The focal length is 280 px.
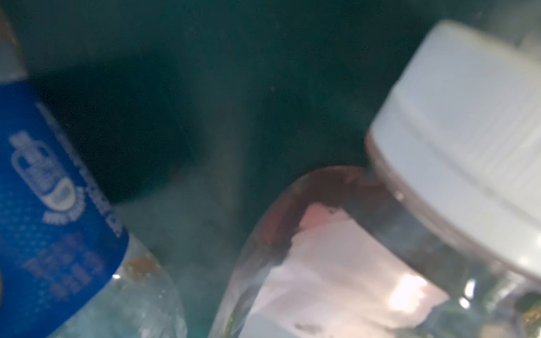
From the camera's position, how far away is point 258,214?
0.293 ft

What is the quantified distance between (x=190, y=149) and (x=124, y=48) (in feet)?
0.083

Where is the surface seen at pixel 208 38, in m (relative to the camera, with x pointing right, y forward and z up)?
(-0.013, 0.070, 0.026)

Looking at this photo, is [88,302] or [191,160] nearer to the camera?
[88,302]

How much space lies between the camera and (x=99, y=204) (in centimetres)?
7.4

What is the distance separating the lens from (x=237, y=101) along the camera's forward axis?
7.5 centimetres

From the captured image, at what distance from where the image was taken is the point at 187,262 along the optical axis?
0.107 metres

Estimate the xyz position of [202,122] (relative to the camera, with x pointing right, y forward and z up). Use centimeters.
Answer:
(-1.7, 8.0, 1.1)

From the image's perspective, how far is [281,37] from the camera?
0.067m

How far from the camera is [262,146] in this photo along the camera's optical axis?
0.079 m

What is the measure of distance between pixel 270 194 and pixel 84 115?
54 mm

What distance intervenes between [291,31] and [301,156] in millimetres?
27

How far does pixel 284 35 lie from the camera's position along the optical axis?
66 mm

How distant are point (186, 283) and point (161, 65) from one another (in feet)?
0.250

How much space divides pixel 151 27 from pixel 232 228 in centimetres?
5.4

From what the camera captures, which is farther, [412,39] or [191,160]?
[191,160]

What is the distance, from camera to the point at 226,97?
0.247 feet

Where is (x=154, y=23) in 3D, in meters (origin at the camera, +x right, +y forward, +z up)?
(-0.025, 0.072, 0.029)

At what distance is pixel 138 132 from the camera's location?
85 millimetres
